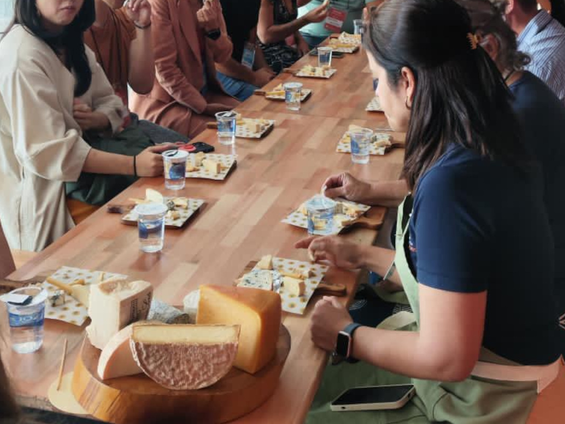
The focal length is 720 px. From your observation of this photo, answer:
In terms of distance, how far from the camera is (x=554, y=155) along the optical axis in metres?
1.72

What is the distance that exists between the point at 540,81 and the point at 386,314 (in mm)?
745

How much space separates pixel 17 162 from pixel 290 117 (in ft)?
3.55

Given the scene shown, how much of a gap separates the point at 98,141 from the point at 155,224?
1.01 metres

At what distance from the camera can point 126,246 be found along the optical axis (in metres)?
1.79

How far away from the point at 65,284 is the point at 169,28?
241 cm

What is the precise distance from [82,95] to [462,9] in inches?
64.7

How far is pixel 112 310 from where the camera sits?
1169mm

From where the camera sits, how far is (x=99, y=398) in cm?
110

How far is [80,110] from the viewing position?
2547 millimetres

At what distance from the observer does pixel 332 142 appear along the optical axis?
2644 millimetres

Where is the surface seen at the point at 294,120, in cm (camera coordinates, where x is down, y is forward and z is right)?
(-37, 292, 5)

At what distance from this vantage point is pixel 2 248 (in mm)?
2162

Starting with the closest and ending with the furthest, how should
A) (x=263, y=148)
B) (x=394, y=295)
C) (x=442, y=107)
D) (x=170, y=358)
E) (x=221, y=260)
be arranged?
(x=170, y=358)
(x=442, y=107)
(x=221, y=260)
(x=394, y=295)
(x=263, y=148)

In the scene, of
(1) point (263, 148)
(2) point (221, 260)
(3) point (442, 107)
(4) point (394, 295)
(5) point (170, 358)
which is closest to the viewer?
(5) point (170, 358)

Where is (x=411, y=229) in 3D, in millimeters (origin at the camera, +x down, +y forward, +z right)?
(35, 1421, 254)

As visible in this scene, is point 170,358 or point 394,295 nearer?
point 170,358

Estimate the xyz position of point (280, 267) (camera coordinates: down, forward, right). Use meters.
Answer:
(0.13, 1.68, 0.00)

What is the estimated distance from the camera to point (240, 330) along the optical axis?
1145 millimetres

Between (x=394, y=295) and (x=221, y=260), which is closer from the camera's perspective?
(x=221, y=260)

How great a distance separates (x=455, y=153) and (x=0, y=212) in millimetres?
1797

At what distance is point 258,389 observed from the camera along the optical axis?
1.16m
